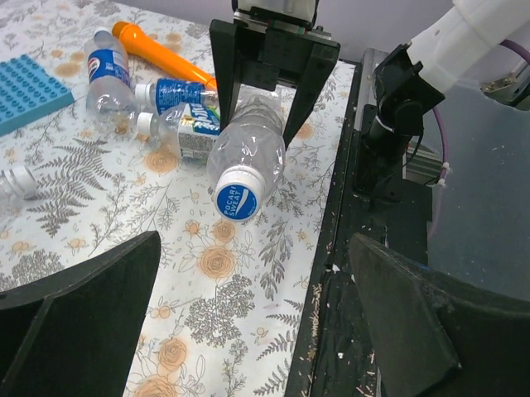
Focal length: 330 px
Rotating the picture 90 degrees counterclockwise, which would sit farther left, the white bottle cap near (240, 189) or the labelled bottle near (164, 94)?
the labelled bottle
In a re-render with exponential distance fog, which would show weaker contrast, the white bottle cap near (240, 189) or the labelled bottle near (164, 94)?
the labelled bottle
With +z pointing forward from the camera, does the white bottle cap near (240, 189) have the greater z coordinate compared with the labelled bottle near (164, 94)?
no
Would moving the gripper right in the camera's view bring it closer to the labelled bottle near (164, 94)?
no
